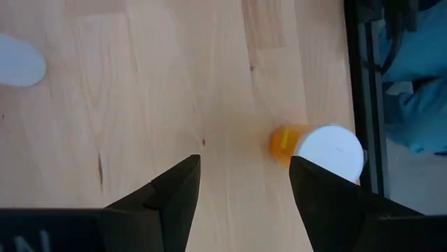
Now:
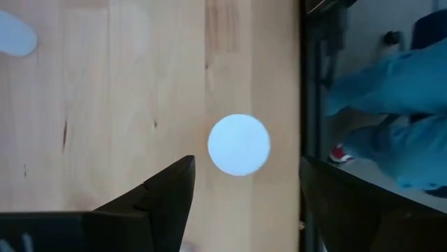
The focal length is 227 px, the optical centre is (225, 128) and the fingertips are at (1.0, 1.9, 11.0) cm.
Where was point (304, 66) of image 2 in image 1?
[355, 52]
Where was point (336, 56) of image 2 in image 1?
[396, 39]
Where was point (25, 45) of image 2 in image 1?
[32, 72]
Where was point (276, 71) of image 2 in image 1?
[327, 61]
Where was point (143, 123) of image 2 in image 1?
[189, 144]
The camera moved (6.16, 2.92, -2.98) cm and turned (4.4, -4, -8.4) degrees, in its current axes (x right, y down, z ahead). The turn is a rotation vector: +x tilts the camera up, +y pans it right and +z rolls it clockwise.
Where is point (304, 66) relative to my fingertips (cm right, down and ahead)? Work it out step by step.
In image 1: (355, 52)
Lens distortion: small
With the camera's turn undone = (355, 52) rotated by (-4.4, 4, 8.4) degrees = (383, 89)
Shift in x = 383 - 304 = 79 px
Pixels from centre = 383 - 225 = 158 px
Depth = (focal length * move right - pixels from centre * move ahead) / shift = (227 * 6.16 - 158 * (-2.98)) / 79 = (1398.32 - (-470.84)) / 79 = 1869.16 / 79 = 23.7 cm
Right of the camera = (x - centre x) * depth / focal length = (304 - 225) * 23.7 / 227 = 8.2 cm
Down from the camera = (y - centre y) * depth / focal length = (66 - 128) * 23.7 / 227 = -6.5 cm
From the fingertips = (right, down, depth) - fingertips = (8.2, -6.5, 23.7) - (1.0, 1.9, 11.0) = (7.2, -8.4, 12.7) cm
Is that point where the fingertips would close? no
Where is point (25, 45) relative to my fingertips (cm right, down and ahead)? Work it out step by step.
In image 1: (32, 72)
Lens distortion: small
With the camera's turn undone = (32, 72) rotated by (-4.4, 4, 8.4) degrees = (69, 68)
Shift in x = 69 - 25 = 44 px
Pixels from centre = 69 - 225 = -156 px
Depth = (focal length * move right - pixels from centre * move ahead) / shift = (227 * 6.16 - (-156) * (-2.98)) / 44 = (1398.32 - 464.88) / 44 = 933.44 / 44 = 21.2 cm
Right of the camera ~ -18.9 cm
Down from the camera ~ -7.9 cm
From the fingertips = (right, down, depth) - fingertips = (-18.9, -7.9, 21.2) - (1.0, 1.9, 11.0) = (-19.9, -9.8, 10.2) cm
Is that point where the fingertips would close? no
